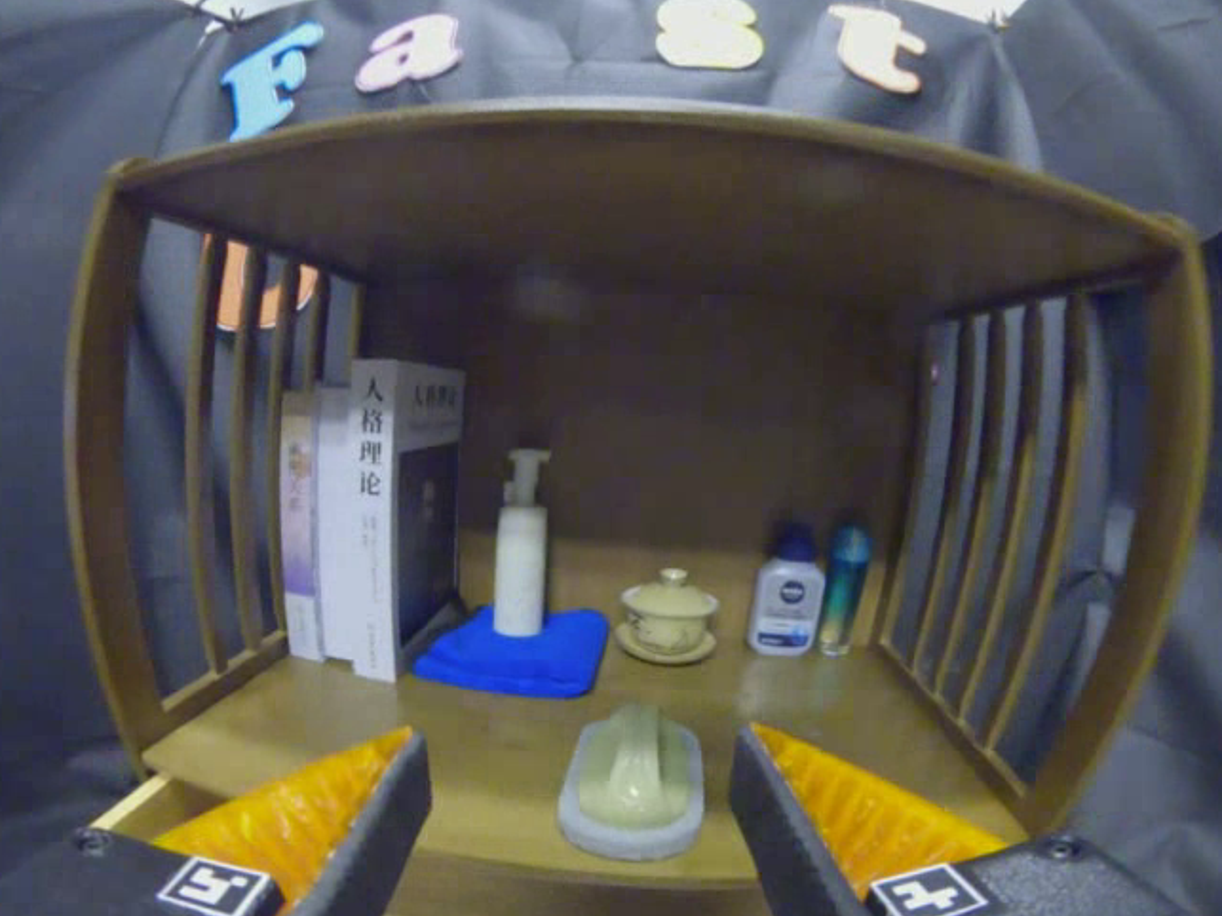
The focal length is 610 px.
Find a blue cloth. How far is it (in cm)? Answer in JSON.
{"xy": [542, 666], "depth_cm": 44.3}
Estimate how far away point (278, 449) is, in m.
0.415
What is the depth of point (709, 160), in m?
0.227
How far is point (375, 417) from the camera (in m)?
0.400
